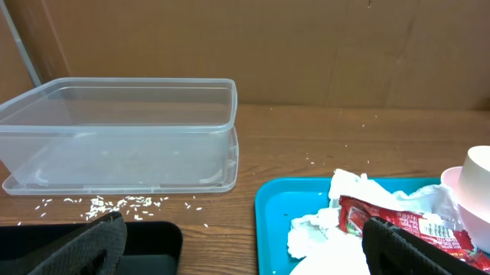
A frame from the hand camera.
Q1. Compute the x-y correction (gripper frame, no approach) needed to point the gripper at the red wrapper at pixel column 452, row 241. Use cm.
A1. 21.7 right, 13.9 down

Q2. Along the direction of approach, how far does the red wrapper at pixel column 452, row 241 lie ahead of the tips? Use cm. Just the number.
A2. 11.5

